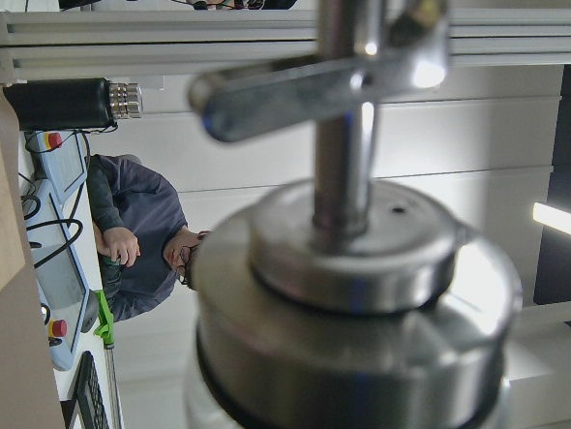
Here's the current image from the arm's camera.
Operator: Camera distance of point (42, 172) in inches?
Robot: approx. 31.7in
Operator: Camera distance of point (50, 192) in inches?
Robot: approx. 31.2in
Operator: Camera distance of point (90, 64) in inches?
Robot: approx. 17.8in
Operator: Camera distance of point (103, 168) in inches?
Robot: approx. 54.8in
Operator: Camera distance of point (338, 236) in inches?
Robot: approx. 5.5in
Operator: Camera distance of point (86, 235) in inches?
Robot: approx. 43.5in
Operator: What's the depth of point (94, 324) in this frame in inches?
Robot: approx. 44.1in
